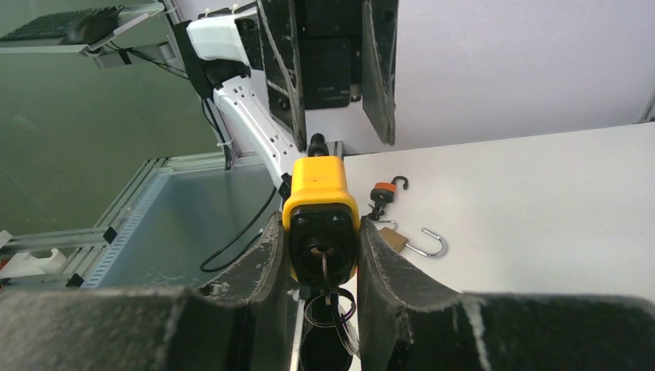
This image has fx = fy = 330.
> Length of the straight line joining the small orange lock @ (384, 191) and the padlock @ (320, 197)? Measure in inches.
21.7 inches
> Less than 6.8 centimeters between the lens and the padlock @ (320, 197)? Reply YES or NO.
NO
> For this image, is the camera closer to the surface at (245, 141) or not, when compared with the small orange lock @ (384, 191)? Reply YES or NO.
NO
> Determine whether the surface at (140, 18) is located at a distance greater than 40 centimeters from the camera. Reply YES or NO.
YES
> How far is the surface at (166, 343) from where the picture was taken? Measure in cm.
3.2 centimeters
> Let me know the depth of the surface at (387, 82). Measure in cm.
18.7 centimeters
